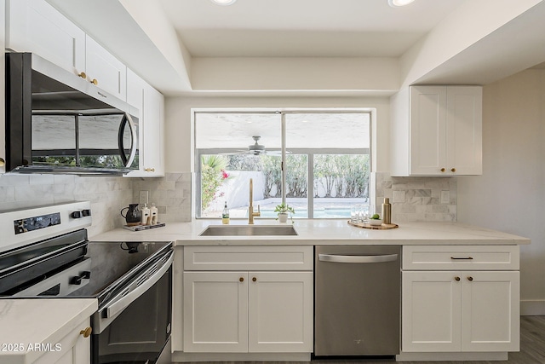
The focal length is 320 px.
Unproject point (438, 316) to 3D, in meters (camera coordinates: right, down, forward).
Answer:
(1.10, 0.89, 2.09)

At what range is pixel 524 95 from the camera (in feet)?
9.14

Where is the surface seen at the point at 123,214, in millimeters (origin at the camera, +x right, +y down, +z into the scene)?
(-1212, 264, 2576)

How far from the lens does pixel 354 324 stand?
2.09 meters

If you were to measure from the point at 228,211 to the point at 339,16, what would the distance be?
1761 millimetres

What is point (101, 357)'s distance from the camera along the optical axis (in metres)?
1.13

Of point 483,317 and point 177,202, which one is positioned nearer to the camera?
point 483,317

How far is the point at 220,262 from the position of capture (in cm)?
208

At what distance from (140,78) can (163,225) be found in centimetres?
112

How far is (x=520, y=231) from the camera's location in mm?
2809

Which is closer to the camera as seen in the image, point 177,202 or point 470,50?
point 470,50

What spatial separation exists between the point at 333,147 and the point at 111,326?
7.68 ft

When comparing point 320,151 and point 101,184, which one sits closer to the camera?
point 101,184

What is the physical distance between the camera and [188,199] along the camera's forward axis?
282 centimetres

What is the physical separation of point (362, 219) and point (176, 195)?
5.31 feet

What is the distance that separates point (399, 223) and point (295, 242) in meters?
1.11

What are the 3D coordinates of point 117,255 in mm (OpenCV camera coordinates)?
(-813, 383, 1651)

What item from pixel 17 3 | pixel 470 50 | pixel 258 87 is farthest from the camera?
pixel 258 87

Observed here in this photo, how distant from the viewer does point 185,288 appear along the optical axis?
6.82ft

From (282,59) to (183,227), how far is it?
157 centimetres

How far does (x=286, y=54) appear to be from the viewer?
2.53 meters

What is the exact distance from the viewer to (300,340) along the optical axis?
2.10 meters

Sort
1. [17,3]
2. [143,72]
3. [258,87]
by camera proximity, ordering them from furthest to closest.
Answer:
1. [258,87]
2. [143,72]
3. [17,3]
